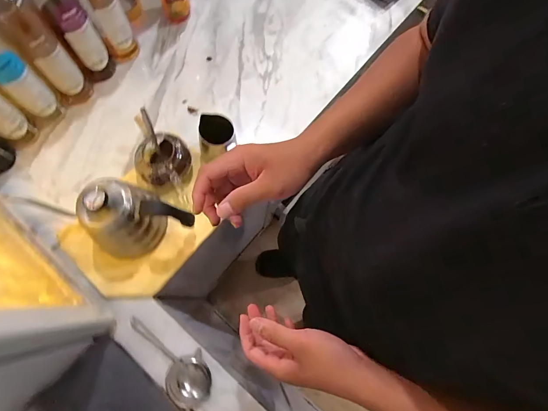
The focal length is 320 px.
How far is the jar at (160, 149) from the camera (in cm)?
57.5
